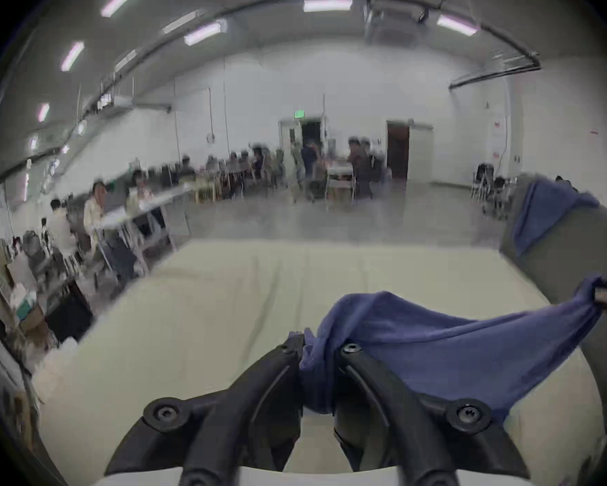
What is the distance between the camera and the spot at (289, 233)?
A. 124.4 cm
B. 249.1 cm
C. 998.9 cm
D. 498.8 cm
B
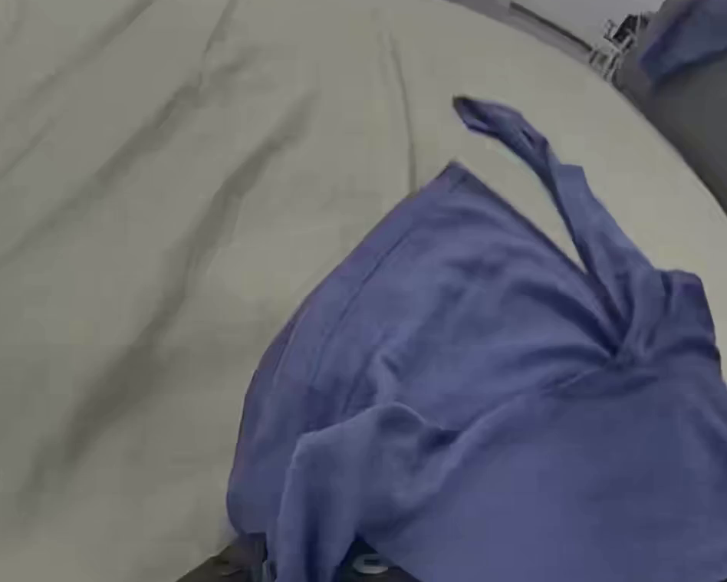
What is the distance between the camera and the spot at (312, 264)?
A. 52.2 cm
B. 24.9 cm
B
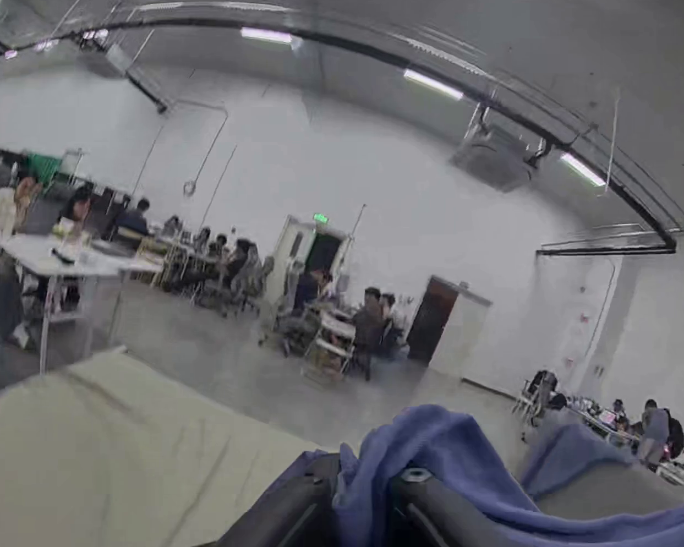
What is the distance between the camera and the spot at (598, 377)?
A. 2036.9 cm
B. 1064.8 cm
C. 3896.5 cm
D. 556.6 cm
D
